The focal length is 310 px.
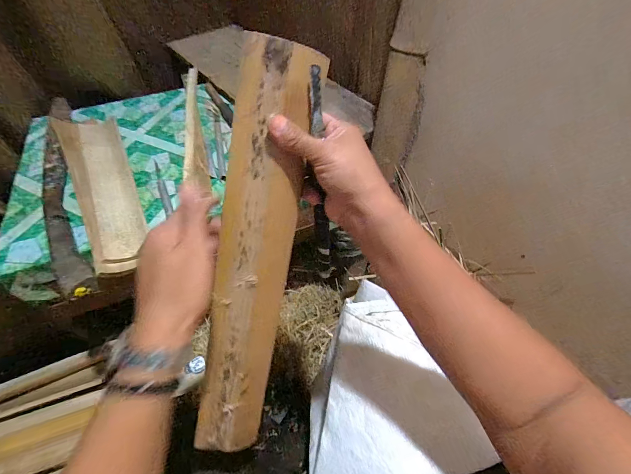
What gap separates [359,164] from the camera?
268 millimetres

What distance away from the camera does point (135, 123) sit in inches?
24.67

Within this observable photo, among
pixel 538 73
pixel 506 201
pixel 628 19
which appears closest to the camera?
pixel 628 19

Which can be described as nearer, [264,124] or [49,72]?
[264,124]

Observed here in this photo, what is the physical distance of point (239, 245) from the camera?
0.998 feet

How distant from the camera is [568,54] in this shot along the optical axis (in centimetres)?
41.8

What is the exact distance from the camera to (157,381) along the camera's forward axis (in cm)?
21.8

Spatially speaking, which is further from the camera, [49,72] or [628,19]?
[49,72]

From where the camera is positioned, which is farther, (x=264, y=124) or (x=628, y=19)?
(x=628, y=19)

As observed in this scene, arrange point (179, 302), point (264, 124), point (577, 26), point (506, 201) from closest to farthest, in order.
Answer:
point (179, 302), point (264, 124), point (577, 26), point (506, 201)

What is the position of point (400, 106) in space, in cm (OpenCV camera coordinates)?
(14.5, -22.2, 53.4)

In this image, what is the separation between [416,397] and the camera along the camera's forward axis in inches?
16.17

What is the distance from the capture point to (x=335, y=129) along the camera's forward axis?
287 millimetres

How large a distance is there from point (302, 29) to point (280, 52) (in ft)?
1.686

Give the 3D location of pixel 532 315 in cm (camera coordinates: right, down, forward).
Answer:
(51.1, 18.5, 73.7)

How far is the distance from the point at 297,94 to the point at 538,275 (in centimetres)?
66.3

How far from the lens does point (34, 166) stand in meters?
0.555

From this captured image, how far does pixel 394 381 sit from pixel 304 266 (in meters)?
0.458

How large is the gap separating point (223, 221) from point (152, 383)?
14.4 cm

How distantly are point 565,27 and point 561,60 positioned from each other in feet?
0.126

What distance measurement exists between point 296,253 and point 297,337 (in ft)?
0.732

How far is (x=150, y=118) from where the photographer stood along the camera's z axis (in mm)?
640

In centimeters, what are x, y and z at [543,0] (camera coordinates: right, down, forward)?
(32.1, -33.1, 44.0)
